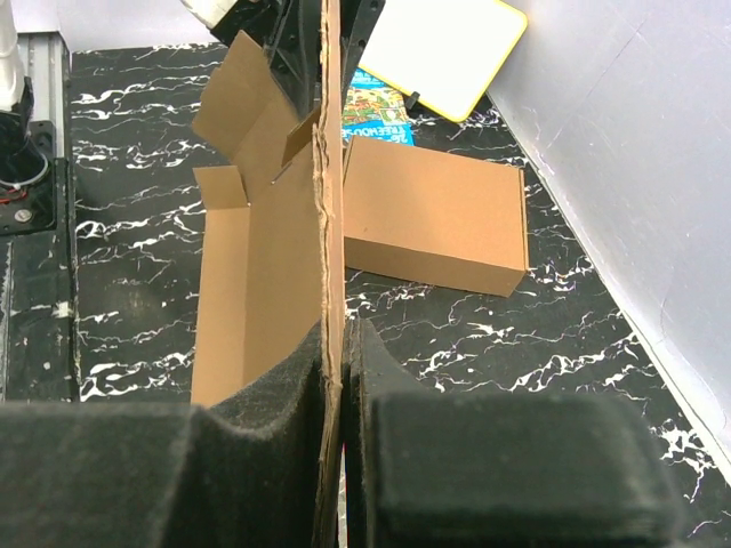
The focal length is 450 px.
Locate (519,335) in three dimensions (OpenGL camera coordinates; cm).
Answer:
(20.5, -7.6, -60.1)

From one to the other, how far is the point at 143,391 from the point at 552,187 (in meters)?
0.670

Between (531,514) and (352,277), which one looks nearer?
(531,514)

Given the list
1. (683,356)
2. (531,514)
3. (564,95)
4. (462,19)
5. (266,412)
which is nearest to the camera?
(531,514)

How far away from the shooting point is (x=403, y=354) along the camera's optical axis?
22.27 inches

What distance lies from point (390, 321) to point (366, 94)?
40.6 centimetres

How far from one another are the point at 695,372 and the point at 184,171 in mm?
760

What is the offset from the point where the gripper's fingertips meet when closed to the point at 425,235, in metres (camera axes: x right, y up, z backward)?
(0.085, 0.072, -0.434)

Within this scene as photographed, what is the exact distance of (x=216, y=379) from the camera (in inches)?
19.27

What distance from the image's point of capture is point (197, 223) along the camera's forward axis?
24.29 inches

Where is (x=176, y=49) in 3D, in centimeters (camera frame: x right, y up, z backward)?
(-33.5, 40.3, -78.4)

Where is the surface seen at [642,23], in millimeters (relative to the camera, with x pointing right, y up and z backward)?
(352, 325, -566)

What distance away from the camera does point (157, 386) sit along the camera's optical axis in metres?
0.505

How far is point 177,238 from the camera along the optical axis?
1.973ft

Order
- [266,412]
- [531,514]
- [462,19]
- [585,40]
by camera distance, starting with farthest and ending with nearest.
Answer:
1. [462,19]
2. [585,40]
3. [266,412]
4. [531,514]

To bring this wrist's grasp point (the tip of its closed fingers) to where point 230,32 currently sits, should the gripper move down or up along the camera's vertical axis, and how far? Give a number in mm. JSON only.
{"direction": "up", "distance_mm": 262}

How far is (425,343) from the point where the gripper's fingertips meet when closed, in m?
0.441

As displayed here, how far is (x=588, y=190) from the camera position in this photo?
2.268 ft

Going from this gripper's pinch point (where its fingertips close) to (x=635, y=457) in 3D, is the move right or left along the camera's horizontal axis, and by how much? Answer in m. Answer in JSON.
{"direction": "right", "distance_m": 0.027}

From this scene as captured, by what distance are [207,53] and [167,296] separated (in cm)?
48.3

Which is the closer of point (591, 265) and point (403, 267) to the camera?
point (403, 267)

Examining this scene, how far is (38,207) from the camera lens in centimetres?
59.0

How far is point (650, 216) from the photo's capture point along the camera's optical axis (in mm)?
606

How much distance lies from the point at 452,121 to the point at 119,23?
23.73 inches

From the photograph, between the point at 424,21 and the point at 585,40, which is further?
the point at 424,21

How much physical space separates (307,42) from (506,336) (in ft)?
1.399

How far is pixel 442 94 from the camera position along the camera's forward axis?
75.9cm
